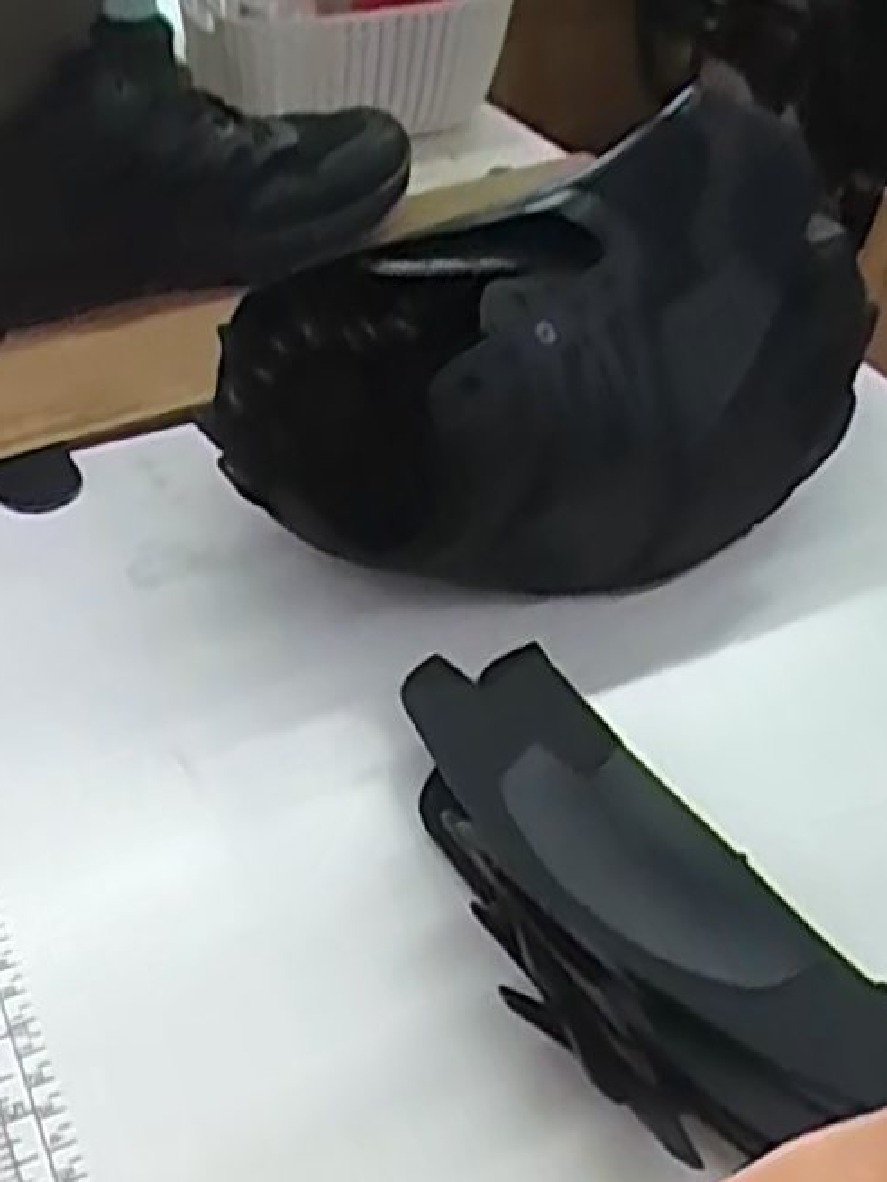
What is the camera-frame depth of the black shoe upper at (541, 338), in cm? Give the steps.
Opposite edges: (275, 521), (856, 247)
True size parallel to the image plane ≈ 25.2 cm
Apparent size = √((856 - 275)² + (521 - 247)²) = 642 px
Focal length ≈ 1260 px
Distance from the camera = focal length × true size / apparent size = 1260 × 25.2 / 642 = 49.5 cm
